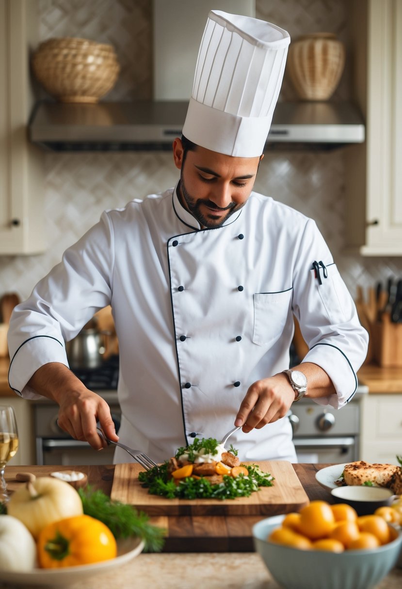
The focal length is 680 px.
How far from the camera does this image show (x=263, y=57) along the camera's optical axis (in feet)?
5.07

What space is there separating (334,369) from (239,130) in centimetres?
60

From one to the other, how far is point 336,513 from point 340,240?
7.46ft

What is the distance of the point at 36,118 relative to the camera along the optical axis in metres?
2.64

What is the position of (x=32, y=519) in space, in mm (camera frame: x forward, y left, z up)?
(959, 240, -320)

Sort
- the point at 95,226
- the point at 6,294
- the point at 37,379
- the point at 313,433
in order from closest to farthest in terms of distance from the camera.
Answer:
the point at 37,379 → the point at 95,226 → the point at 313,433 → the point at 6,294

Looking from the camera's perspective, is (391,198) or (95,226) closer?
(95,226)

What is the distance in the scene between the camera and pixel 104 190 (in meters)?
3.05

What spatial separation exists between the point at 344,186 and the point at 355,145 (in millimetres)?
253

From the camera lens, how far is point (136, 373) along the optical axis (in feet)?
5.82

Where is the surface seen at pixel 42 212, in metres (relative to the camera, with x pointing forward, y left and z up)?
(3.02, 0.71, 0.37)

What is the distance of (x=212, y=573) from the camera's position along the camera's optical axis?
101 centimetres

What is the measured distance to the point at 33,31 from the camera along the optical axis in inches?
112

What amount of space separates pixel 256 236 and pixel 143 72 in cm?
150

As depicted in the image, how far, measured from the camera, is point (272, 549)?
0.88m

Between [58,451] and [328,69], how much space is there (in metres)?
1.87

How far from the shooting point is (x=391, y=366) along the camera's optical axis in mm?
2838

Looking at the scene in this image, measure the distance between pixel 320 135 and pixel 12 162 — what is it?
1213 millimetres

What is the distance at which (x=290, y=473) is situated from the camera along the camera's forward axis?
135cm

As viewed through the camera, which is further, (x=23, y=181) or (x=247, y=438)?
(x=23, y=181)

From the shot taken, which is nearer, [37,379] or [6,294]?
[37,379]

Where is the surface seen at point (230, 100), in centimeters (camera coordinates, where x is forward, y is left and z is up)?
(161, -7, 46)

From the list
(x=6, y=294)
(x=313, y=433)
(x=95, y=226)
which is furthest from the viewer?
(x=6, y=294)
